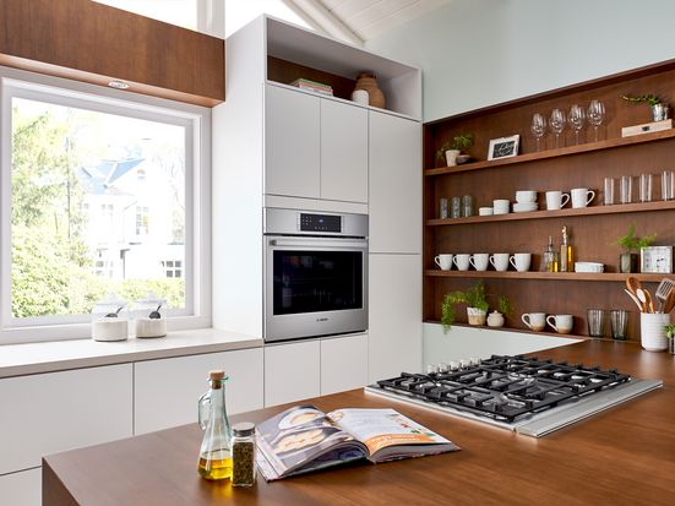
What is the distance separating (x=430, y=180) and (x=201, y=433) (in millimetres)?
2785

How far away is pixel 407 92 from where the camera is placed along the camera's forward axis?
3595 millimetres

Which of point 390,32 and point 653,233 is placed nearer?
point 653,233

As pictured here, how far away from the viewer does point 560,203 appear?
294cm

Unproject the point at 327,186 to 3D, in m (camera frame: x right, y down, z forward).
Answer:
(-0.05, -0.36, 3.04)

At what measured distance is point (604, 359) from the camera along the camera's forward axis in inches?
81.5

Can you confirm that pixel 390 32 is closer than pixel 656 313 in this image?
No

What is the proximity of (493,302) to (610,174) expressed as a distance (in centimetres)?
99

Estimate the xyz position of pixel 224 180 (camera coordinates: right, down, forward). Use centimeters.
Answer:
(-62, -40, 307)

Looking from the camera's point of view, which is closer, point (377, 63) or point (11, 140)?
point (11, 140)

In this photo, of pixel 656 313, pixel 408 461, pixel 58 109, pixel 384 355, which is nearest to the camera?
pixel 408 461

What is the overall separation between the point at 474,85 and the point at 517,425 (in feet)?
8.18

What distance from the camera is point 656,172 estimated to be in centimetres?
266

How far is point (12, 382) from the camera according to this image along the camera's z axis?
2003mm

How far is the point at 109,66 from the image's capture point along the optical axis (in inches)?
104

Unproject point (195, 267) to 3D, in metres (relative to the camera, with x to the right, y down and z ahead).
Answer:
(-0.82, 0.08, 3.19)

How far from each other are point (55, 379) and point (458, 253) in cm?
240

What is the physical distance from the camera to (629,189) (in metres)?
2.70

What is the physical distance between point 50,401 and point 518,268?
2366 mm

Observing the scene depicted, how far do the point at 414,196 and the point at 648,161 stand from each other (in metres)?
1.32

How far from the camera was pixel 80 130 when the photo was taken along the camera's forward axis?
2830mm

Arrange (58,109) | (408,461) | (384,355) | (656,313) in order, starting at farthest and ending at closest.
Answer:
(384,355) → (58,109) → (656,313) → (408,461)

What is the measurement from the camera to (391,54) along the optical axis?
146 inches
